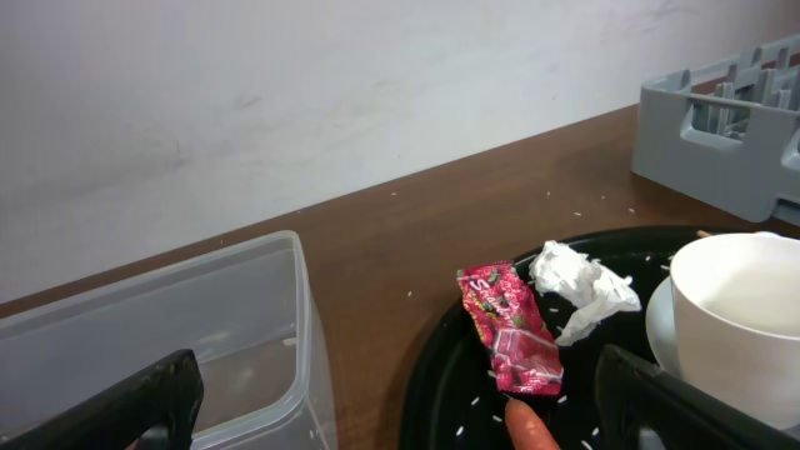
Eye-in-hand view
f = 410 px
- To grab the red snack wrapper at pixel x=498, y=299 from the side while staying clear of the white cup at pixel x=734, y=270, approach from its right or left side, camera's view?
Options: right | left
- left
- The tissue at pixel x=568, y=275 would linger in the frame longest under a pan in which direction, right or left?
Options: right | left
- right
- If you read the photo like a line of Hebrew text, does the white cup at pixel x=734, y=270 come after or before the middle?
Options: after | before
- before
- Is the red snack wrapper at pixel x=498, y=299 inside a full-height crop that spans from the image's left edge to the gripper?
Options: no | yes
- no
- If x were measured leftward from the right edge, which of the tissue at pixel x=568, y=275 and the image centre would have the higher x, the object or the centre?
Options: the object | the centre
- the centre
